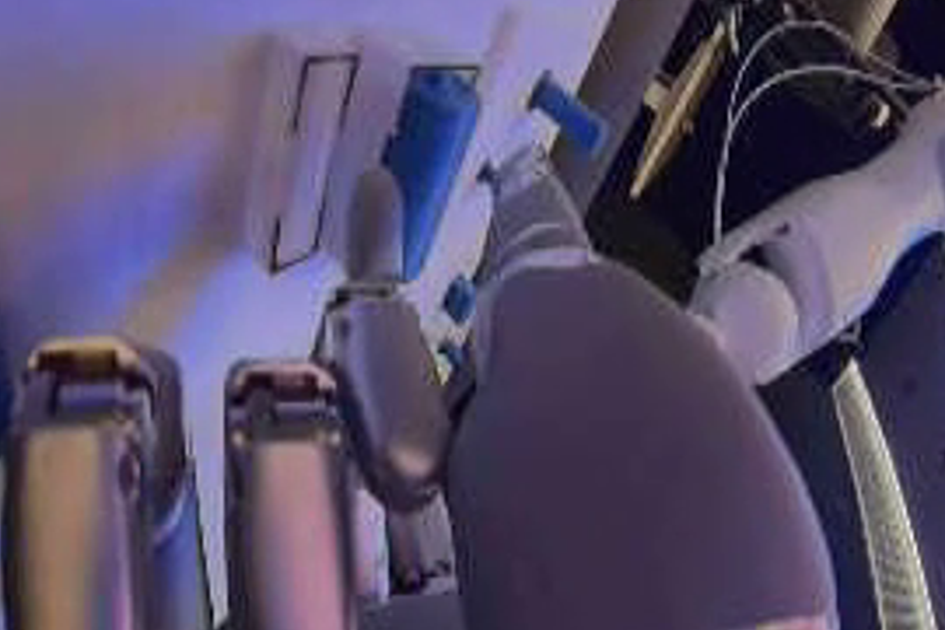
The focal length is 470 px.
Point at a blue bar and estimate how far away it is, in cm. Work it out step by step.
Position in the image: (428, 159)
Edges: (382, 153), (455, 178)
Size in the image = √((455 - 382)² + (178 - 153)²) = 77 px
Real size ≈ 2.4 cm
Depth = focal length · real size / size in the image = 470 · 2.4 / 77 = 14.6 cm
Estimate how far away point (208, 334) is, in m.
0.135
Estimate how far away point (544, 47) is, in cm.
23.0
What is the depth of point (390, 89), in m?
0.126
